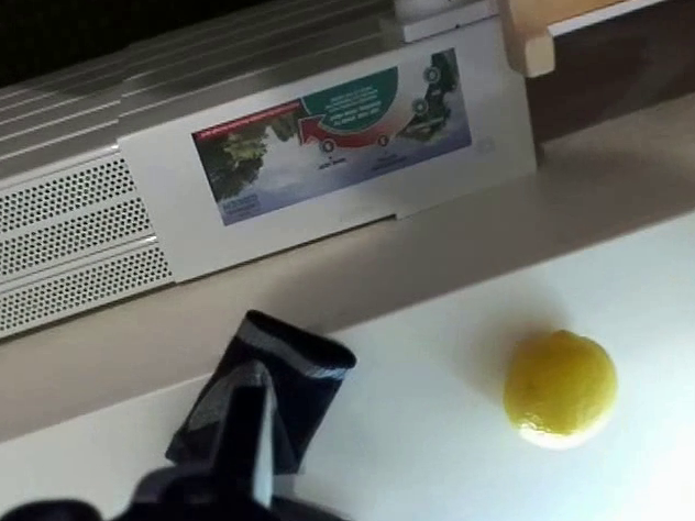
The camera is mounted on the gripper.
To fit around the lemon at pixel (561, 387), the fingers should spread 3 inches.
